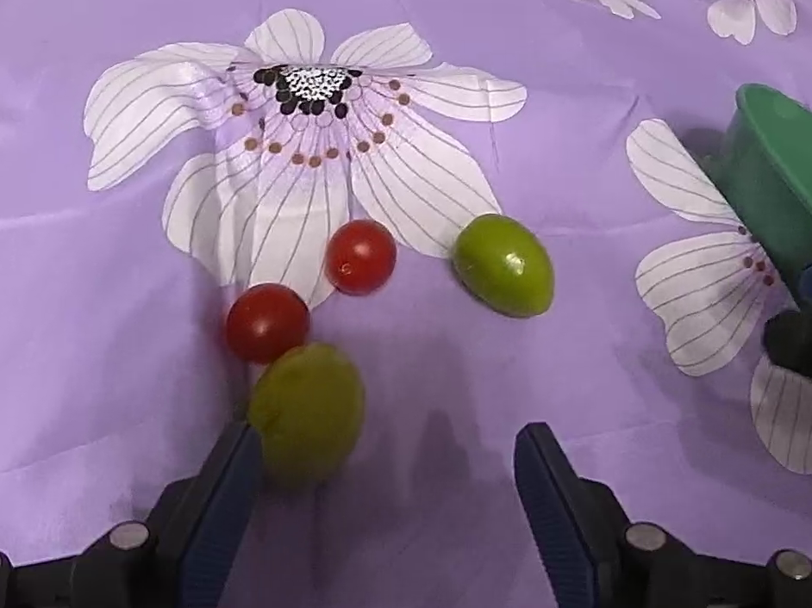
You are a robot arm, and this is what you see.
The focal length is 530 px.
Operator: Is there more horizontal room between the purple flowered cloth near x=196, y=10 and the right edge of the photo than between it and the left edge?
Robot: yes
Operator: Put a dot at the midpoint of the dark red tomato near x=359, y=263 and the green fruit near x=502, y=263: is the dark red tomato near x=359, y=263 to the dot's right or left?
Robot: left
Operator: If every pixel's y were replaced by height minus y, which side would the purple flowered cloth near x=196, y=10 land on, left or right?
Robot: left
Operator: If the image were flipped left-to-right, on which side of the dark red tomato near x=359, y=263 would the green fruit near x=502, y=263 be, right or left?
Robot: left
